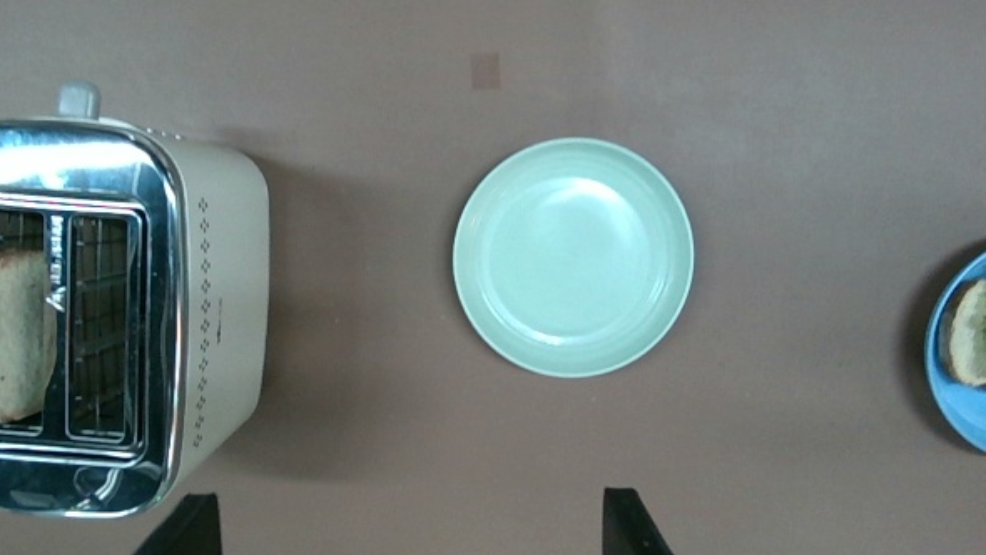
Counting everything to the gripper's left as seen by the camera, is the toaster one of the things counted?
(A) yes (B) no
A
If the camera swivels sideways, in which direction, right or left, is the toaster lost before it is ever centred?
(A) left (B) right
B
